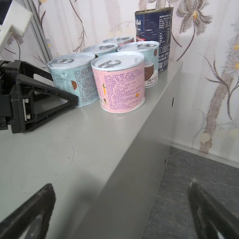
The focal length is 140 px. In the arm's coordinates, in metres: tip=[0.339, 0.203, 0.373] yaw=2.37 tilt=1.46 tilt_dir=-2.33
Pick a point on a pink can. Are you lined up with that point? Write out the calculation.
Pink can: pixel (118, 82)
Spot straight below the gripper: (121, 204)
Offset right in the picture ≈ 0.002 m
Offset up in the picture ≈ 0.113 m
Picture right, in the arm's axes = (cos(yaw), sin(yaw)) = (cos(2.37), sin(2.37)) = (-0.717, 0.697)
Picture up, in the arm's axes = (-sin(yaw), cos(yaw)) = (-0.697, -0.717)
Move = offset right · picture right + offset up · picture up = 0.002 · (-0.717, 0.697) + 0.113 · (-0.697, -0.717) = (-0.080, -0.080) m
Goal = tip + move = (0.339, 0.203) + (-0.080, -0.080) = (0.259, 0.123) m
Distance to move = √((-0.080)² + (-0.080)²) = 0.113 m
Lined up (within 0.02 m)? 0.113 ≥ 0.02, so no
